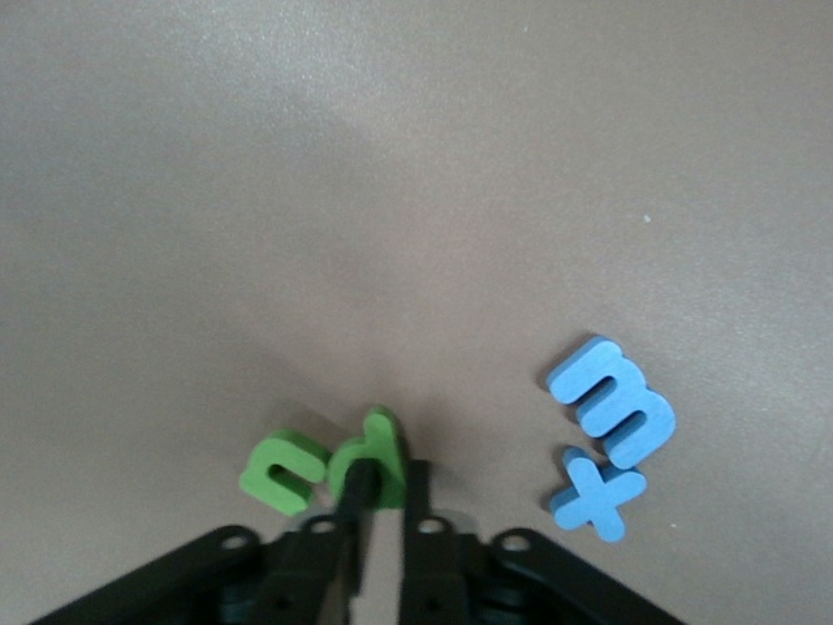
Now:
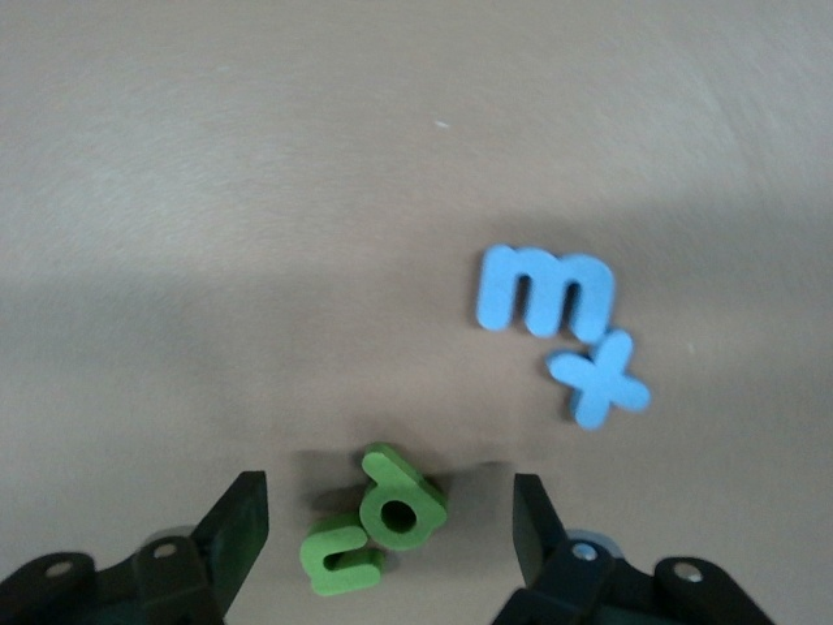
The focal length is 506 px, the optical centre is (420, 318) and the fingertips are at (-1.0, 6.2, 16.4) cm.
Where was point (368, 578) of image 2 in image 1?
[290, 507]
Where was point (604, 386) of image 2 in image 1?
[597, 505]
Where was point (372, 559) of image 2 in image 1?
[306, 496]
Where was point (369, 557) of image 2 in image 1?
[305, 492]
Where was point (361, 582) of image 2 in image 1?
[281, 505]
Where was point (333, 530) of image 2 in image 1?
[301, 451]
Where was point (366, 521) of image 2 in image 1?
[333, 465]
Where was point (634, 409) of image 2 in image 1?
[603, 538]
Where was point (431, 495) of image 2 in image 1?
[400, 483]
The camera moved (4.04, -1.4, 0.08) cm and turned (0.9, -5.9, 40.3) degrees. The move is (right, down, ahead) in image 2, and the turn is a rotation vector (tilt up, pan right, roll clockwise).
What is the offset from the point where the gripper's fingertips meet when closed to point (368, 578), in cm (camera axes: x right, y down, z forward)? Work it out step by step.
Match in image 1: (290, 507)
Lens distortion: small
Without the rotation = (290, 507) rotated by (-0.9, 5.9, -40.3) degrees = (494, 536)
Shift in x = 494 - 368 = 126 px
Pixels from centre = 494 - 420 = 74 px
Depth = (focal length * move right - pixels from centre * move ahead) / shift = (506 * 4.04 - 74 * 0.08) / 126 = (2044.24 - 5.92) / 126 = 2038.32 / 126 = 16.2 cm
Right of the camera = (x - centre x) * depth / focal length = (368 - 420) * 16.2 / 506 = -1.7 cm
Down from the camera = (y - centre y) * depth / focal length = (578 - 318) * 16.2 / 506 = 8.3 cm
Offset = (right, down, depth) - fingertips = (-1.7, 8.3, 16.2) - (-1.0, 6.2, 16.4) = (-0.7, 2.1, -0.2) cm
Between the fingers? no
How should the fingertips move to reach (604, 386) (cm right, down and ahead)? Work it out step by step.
Match in image 1: (597, 505)
Lens distortion: small
Without the rotation = (597, 505) rotated by (-0.9, 5.9, -40.3) degrees = (743, 337)
Shift in x = 743 - 604 = 139 px
Pixels from centre = 743 - 420 = 323 px
Depth = (focal length * move right - pixels from centre * move ahead) / shift = (506 * 4.04 - 323 * 0.08) / 139 = (2044.24 - 25.84) / 139 = 2018.4 / 139 = 14.5 cm
Right of the camera = (x - centre x) * depth / focal length = (604 - 420) * 14.5 / 506 = 5.3 cm
Down from the camera = (y - centre y) * depth / focal length = (386 - 318) * 14.5 / 506 = 1.9 cm
Offset = (right, down, depth) - fingertips = (5.3, 1.9, 14.5) - (-1.0, 6.2, 16.4) = (6.3, -4.3, -1.9) cm
Between the fingers? no
